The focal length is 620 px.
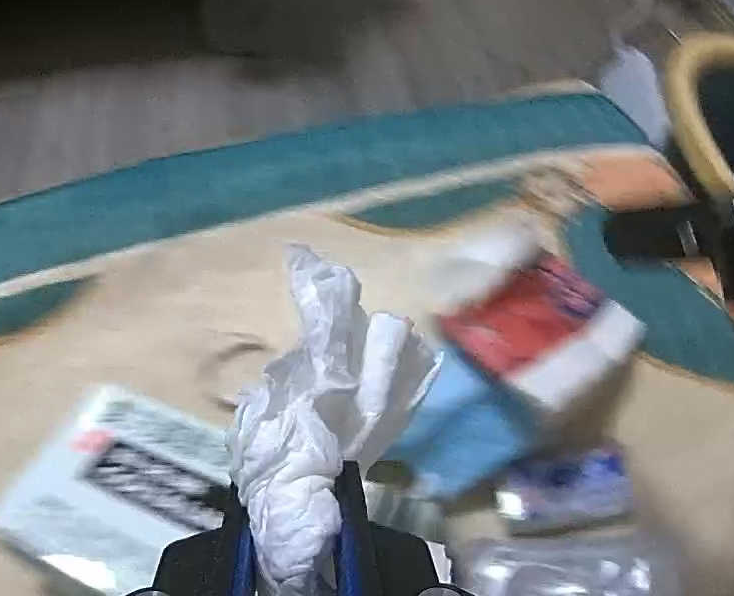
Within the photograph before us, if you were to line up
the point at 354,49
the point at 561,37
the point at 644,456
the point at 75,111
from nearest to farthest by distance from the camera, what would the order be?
the point at 644,456 < the point at 75,111 < the point at 354,49 < the point at 561,37

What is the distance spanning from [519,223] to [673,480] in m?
0.13

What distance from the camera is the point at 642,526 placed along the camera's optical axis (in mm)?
214

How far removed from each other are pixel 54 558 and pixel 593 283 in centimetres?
24.0

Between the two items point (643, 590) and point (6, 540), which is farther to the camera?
point (643, 590)

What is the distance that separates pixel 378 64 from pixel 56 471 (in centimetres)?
64.0

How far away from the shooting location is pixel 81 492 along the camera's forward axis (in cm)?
16.5

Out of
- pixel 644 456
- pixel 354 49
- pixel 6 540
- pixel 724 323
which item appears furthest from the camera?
pixel 354 49

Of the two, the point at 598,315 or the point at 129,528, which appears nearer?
the point at 129,528

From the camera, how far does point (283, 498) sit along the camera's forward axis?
0.333 feet

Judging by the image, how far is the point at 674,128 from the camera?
1.050 ft

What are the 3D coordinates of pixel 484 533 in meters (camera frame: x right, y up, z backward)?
(0.044, -0.084, -0.209)

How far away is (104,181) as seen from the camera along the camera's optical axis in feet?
0.85

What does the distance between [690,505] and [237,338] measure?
0.20 metres

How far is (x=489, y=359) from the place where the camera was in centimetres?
19.8

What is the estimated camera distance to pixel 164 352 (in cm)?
22.7

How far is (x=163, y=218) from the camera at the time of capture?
0.823 feet

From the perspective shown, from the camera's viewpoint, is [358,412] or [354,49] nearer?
[358,412]

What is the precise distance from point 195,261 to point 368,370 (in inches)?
5.40

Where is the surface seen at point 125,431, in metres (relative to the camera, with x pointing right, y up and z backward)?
(-0.078, -0.043, -0.186)

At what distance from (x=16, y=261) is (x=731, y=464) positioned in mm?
320

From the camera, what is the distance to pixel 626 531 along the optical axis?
212 millimetres

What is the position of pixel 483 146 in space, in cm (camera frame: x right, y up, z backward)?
(5.8, 7.4, -29.1)
